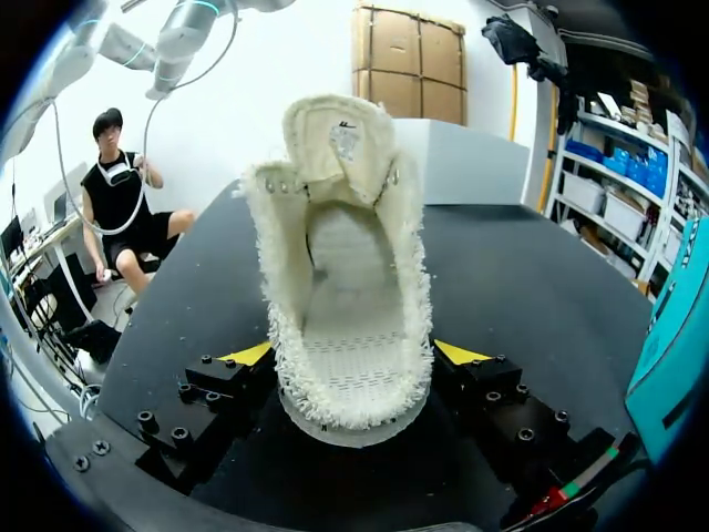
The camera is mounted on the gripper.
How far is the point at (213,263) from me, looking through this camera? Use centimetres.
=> 21.0
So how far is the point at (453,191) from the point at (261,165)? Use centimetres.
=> 33.9
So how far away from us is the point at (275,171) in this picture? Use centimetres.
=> 13.7
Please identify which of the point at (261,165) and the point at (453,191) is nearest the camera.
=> point at (261,165)
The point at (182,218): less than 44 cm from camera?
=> No.
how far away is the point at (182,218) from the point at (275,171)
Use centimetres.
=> 125.7
